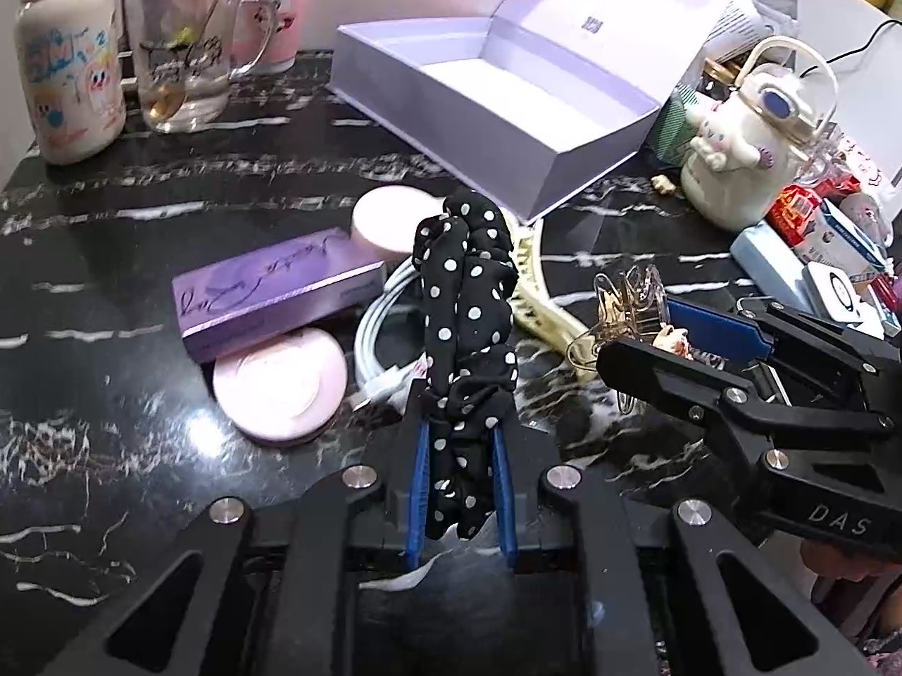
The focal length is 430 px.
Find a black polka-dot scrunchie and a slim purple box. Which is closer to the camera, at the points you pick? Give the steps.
Black polka-dot scrunchie: pixel (467, 341), depth ≈ 10.7 cm
Slim purple box: pixel (275, 291), depth ≈ 15.9 cm
Depths: 10.7 < 15.9
Answer: black polka-dot scrunchie
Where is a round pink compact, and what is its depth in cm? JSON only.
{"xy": [279, 390], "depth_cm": 15.5}
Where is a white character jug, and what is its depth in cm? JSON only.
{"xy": [747, 158], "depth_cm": 27.9}
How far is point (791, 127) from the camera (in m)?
0.264
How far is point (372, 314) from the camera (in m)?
0.190
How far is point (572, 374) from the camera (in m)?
0.209
